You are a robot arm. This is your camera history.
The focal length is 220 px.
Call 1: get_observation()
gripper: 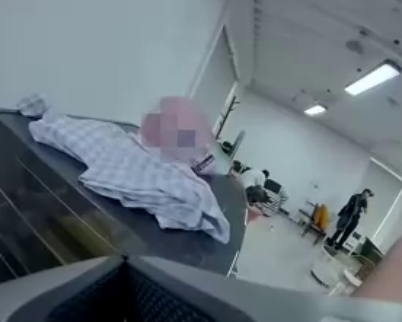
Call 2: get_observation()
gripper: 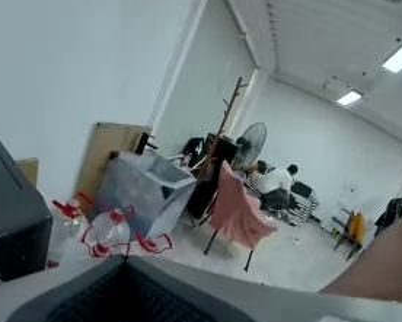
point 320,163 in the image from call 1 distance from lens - 526 centimetres
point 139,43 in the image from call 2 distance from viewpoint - 118 centimetres
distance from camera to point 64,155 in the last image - 106 centimetres
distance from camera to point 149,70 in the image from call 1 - 130 centimetres
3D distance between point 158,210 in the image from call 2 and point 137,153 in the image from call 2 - 51 centimetres
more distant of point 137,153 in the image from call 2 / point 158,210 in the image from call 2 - Point 137,153 in the image from call 2
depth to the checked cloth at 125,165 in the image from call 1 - 31 centimetres
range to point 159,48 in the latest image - 139 centimetres
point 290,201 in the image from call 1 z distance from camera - 543 centimetres
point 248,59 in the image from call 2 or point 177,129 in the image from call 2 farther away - Point 248,59 in the image from call 2
